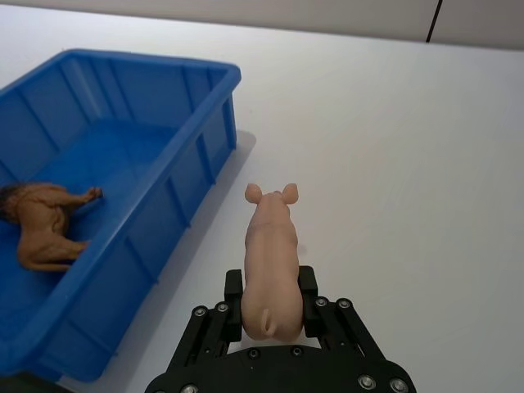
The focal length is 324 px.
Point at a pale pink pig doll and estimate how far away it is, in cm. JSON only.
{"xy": [270, 237], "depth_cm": 16.1}
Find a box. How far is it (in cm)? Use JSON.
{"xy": [164, 62], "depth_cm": 27.3}
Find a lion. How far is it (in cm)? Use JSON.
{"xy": [46, 223], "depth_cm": 21.1}
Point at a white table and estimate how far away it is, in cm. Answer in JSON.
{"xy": [409, 146], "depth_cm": 28.8}
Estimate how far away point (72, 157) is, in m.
0.30
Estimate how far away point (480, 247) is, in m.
0.21
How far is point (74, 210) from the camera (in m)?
0.24
